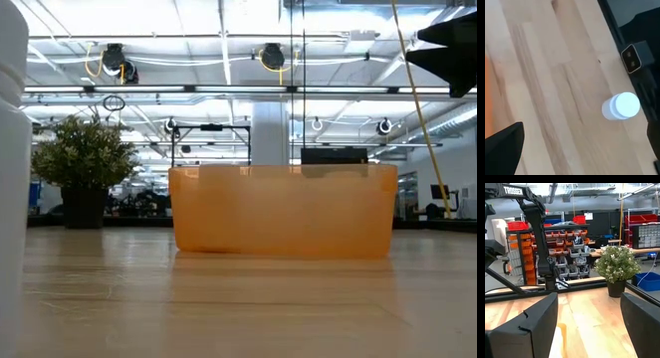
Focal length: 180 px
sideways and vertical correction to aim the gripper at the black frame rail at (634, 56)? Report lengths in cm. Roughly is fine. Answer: Go 10 cm right and 2 cm up.
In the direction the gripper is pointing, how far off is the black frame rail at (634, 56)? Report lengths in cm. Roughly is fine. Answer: Approx. 19 cm.
